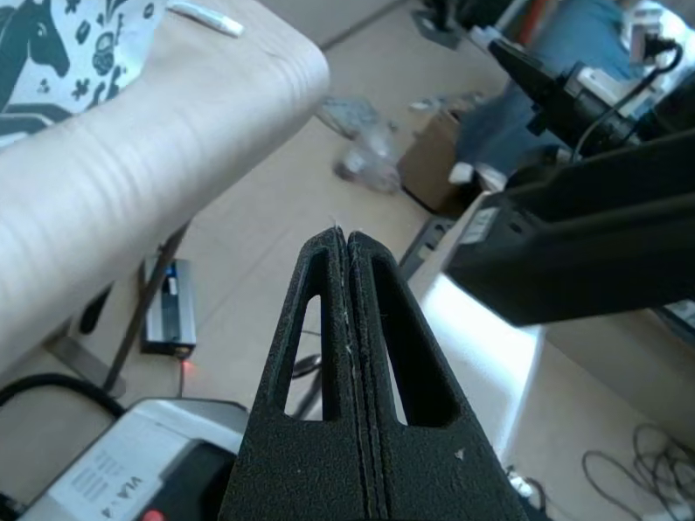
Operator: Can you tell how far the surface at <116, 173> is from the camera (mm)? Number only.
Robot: 312
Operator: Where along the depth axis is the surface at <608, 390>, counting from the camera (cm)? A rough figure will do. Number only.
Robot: 180
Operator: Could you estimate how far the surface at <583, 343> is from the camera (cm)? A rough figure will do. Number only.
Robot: 175
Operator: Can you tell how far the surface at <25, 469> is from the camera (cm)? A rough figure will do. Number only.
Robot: 89
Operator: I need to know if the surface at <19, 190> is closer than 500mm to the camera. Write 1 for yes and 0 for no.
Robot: 1
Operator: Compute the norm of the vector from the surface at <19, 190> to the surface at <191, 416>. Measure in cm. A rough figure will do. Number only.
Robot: 59
